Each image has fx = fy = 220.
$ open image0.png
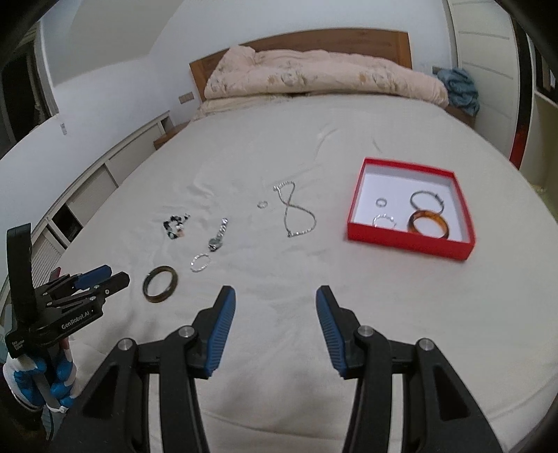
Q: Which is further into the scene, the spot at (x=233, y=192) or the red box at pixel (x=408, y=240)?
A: spot at (x=233, y=192)
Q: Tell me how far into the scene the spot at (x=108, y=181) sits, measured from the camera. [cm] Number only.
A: 123.3
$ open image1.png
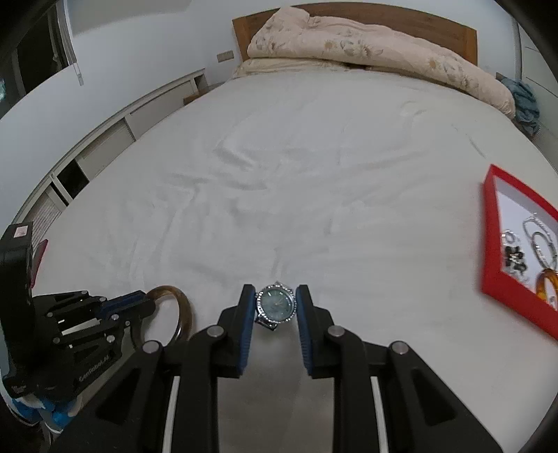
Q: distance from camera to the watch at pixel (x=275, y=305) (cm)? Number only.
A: 11.2
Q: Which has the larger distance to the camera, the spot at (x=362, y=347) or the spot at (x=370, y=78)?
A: spot at (x=370, y=78)
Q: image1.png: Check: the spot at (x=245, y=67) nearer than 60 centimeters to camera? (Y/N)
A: N.
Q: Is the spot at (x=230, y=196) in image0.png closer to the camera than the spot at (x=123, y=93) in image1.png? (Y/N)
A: Y.
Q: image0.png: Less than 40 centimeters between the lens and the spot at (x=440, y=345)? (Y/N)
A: Y.
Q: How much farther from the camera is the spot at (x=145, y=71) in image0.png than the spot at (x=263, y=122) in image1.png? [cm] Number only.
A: 87.5
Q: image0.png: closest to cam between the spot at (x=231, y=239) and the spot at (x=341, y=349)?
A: spot at (x=341, y=349)
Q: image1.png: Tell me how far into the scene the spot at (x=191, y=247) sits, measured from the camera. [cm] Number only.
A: 22.5
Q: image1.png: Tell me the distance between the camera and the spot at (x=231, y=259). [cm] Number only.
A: 20.4
